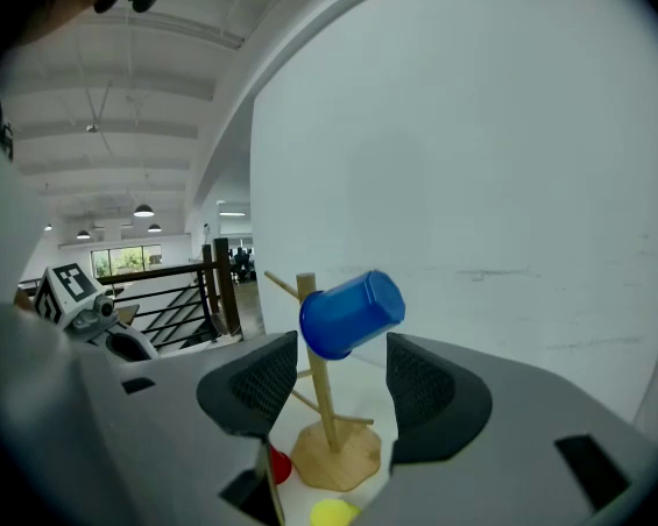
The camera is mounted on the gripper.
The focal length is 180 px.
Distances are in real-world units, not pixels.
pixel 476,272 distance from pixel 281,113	95.8 centimeters
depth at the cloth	cloth not visible
